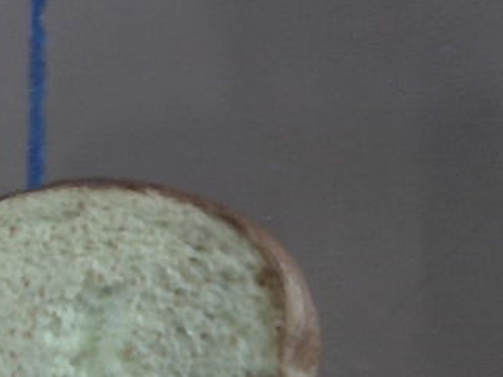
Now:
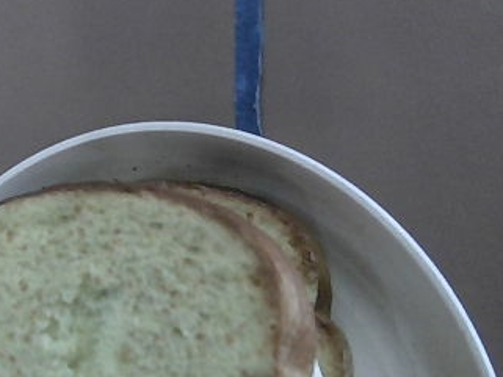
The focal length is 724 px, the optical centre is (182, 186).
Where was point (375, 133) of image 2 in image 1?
hidden
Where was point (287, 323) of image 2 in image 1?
moved
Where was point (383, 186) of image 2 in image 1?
hidden
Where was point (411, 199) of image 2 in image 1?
hidden
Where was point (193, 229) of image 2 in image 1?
moved
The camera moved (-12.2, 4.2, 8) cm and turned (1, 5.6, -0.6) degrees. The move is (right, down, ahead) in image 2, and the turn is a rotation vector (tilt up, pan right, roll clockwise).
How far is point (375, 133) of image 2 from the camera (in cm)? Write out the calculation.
Match in image 1: hidden, so can't triangulate
Estimated depth ≈ 22.6 cm
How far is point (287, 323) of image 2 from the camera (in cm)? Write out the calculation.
Match in image 1: it moved, so can't triangulate
Estimated depth ≈ 16.5 cm
